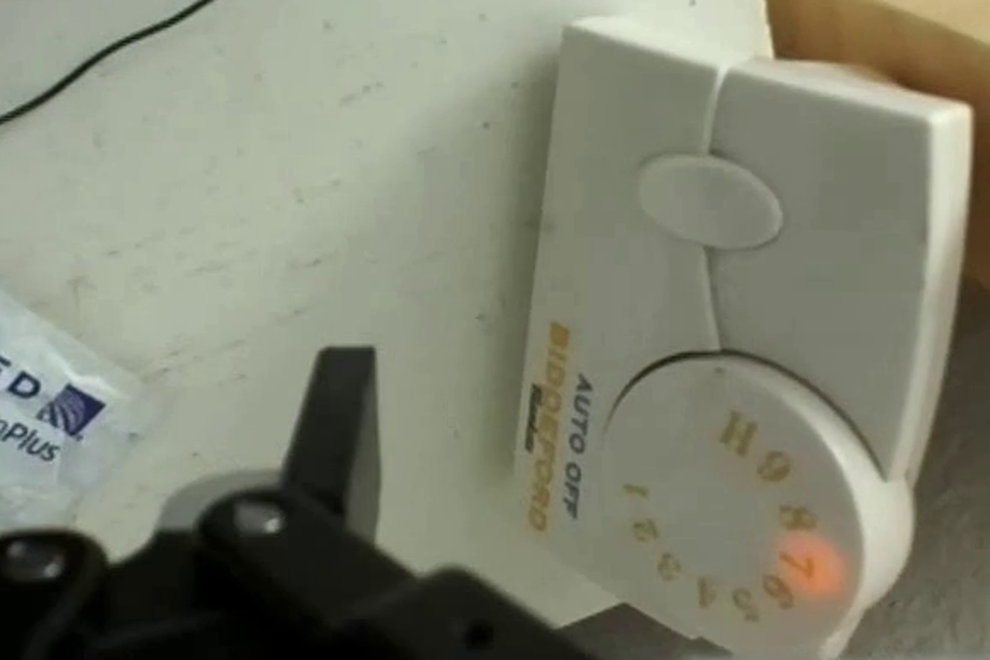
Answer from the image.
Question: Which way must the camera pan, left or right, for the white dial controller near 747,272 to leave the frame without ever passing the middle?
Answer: Left

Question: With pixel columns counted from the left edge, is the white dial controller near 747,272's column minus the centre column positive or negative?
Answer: Positive

